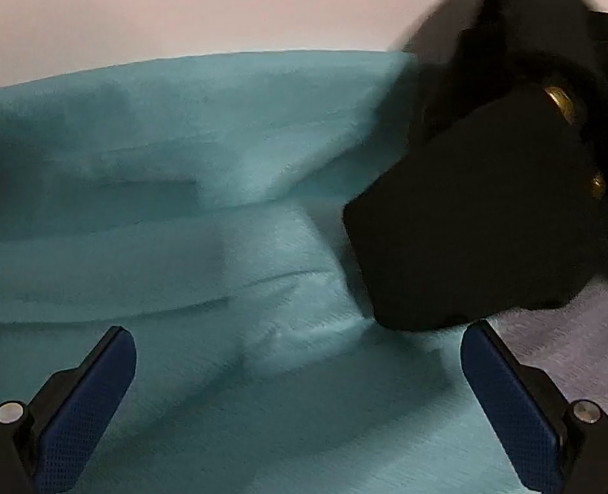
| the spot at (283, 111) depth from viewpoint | 22.8 centimeters |
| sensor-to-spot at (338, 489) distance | 11.8 centimeters |
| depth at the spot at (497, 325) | 15.7 centimeters |
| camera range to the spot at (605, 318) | 15.8 centimeters |
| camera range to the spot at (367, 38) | 22.5 centimeters |
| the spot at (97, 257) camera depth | 16.3 centimeters |
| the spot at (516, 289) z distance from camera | 12.3 centimeters |
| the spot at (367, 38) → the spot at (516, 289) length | 18.0 centimeters |
